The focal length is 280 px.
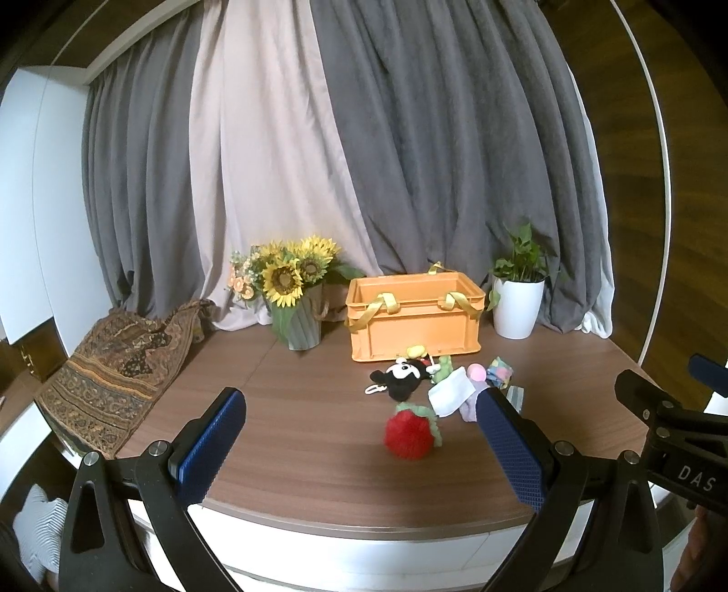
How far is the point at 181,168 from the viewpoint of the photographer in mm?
647

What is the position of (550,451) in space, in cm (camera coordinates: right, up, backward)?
(5.7, -4.2, -6.2)

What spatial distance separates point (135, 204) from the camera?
2.187 feet

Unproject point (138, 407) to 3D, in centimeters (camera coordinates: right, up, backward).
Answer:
(-51.4, -22.7, -46.4)

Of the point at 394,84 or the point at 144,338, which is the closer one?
the point at 394,84

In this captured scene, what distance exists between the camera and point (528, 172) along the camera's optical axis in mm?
541

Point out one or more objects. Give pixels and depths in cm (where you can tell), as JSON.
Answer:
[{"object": "black mouse plush", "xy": [403, 374], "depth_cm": 48.3}, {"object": "white cloth", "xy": [450, 391], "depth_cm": 45.1}, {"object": "orange crate", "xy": [412, 316], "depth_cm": 56.4}, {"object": "red strawberry plush", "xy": [408, 433], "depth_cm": 35.6}, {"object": "patterned bag", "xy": [113, 364]}, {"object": "white potted plant", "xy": [519, 296], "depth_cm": 57.3}]

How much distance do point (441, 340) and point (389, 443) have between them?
28.6cm

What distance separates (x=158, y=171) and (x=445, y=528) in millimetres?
1073

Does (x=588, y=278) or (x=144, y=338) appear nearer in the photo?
(x=588, y=278)

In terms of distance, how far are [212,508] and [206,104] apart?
3.142ft

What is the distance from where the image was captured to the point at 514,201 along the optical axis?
0.604 meters

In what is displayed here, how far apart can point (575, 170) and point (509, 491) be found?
690 mm

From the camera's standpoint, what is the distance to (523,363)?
1.743 ft

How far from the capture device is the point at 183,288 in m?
0.821

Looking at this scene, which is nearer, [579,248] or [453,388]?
[453,388]

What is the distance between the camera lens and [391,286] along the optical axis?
0.712 meters

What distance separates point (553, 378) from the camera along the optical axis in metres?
0.467
